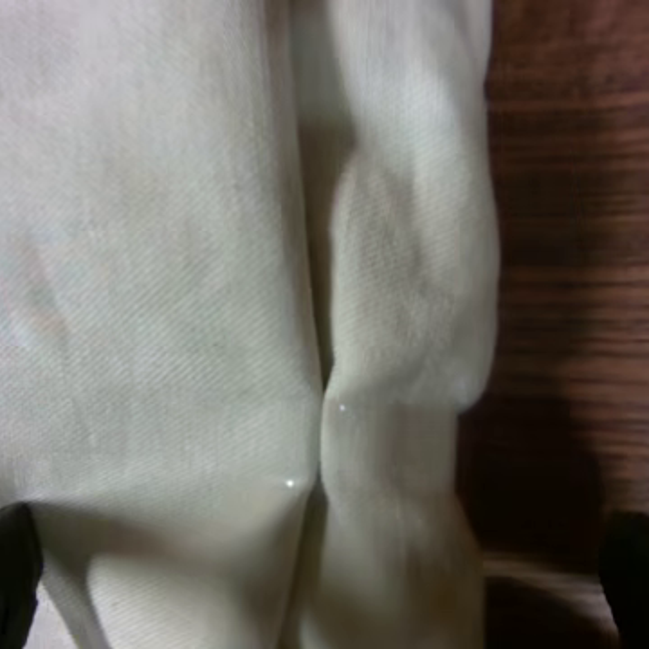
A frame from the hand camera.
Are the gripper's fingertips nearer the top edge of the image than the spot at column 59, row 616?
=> Yes.
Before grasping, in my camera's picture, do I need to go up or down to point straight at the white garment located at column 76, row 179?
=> Shift up.
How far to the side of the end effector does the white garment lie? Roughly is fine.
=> 5 cm left to line up with the white garment.
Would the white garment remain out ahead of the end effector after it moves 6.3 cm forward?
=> No
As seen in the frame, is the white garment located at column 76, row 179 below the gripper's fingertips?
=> No.
